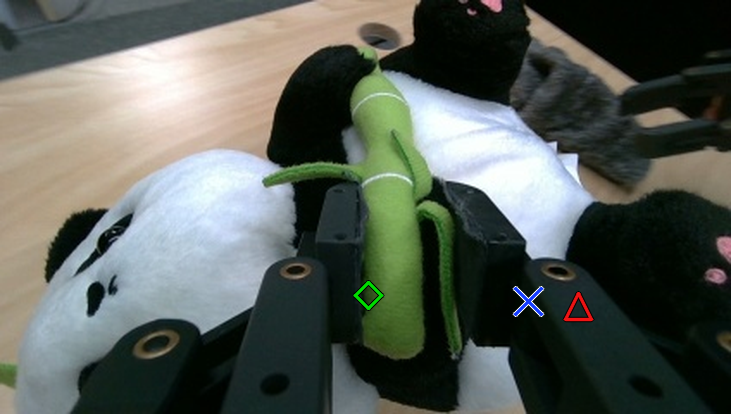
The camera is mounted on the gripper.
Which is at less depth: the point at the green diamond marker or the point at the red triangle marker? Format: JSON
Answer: {"result": "point at the red triangle marker"}
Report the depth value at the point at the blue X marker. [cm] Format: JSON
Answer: {"result_cm": 6.7}
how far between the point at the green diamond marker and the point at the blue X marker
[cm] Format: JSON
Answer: {"result_cm": 3.2}
